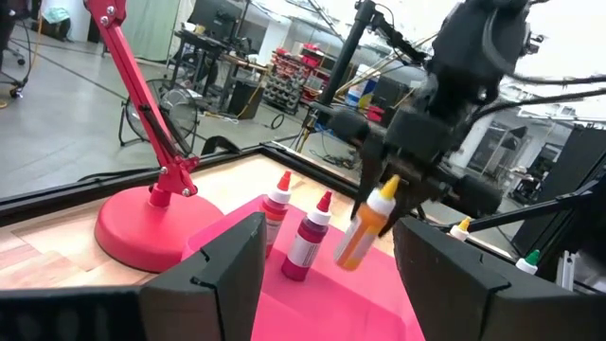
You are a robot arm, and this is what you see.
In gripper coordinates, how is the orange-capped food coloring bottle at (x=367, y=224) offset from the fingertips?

right: 5.6cm, then down: 10.8cm, then forward: 19.3cm

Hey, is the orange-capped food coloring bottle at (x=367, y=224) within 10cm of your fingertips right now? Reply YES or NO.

NO

